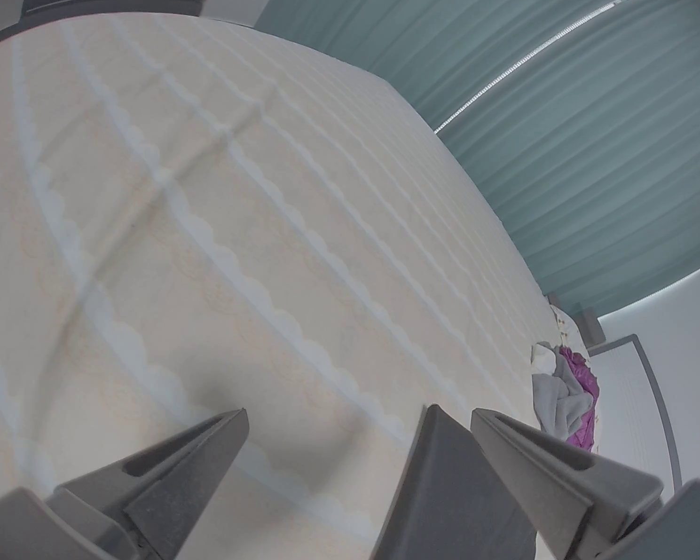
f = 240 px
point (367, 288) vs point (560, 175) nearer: point (367, 288)
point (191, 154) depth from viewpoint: 163 mm
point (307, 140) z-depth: 273 mm
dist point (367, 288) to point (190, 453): 184 mm
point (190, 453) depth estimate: 54 mm
